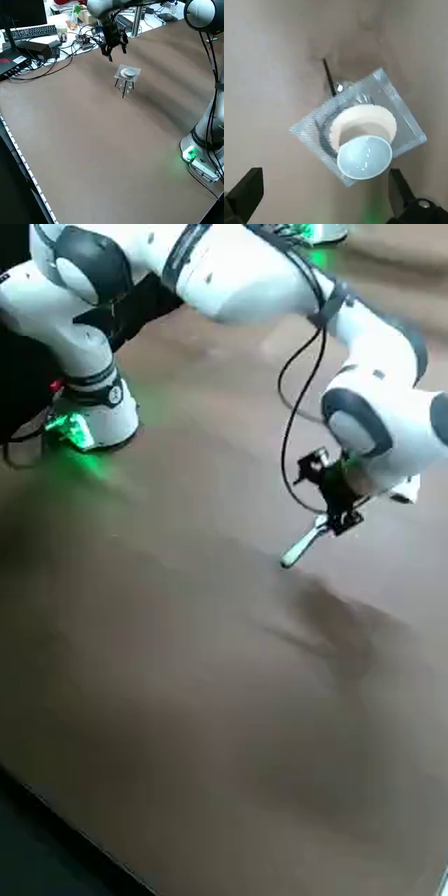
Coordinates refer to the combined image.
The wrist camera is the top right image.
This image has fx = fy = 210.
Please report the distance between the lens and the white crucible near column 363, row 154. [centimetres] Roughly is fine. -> Roughly 25 centimetres.
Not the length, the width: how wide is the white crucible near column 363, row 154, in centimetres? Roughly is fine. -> Roughly 7 centimetres.
